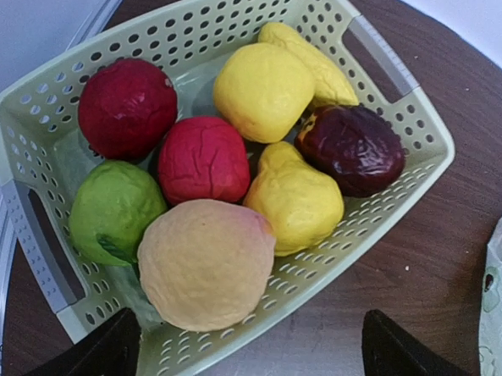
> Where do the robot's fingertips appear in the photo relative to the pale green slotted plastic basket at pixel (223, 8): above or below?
below
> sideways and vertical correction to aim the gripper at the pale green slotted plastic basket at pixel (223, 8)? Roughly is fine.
2 cm left, 13 cm up
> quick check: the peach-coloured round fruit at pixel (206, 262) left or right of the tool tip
left
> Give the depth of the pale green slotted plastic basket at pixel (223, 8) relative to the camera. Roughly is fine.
approx. 20 cm
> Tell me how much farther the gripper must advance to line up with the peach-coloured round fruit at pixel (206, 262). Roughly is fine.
approx. 4 cm
